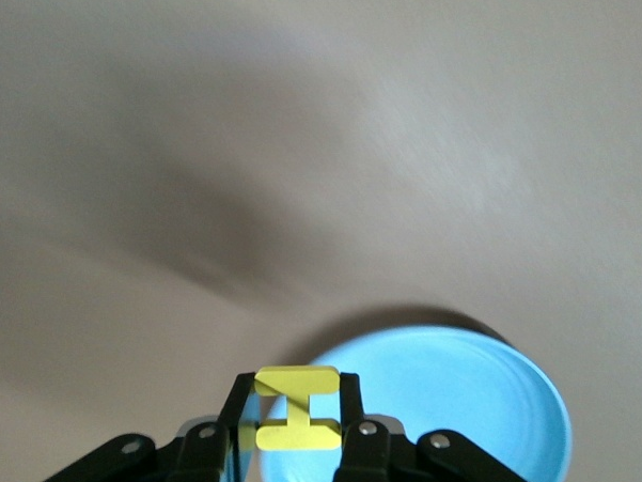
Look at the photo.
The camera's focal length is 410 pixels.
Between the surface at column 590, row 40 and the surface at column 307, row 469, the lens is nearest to the surface at column 590, row 40.
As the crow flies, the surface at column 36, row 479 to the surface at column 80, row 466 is 10 inches.
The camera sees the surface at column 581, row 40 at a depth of 8 inches.
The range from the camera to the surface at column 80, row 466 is 4 inches.
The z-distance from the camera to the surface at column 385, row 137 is 9 inches.
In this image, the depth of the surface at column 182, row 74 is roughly 8 inches.
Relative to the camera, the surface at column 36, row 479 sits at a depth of 11 inches.
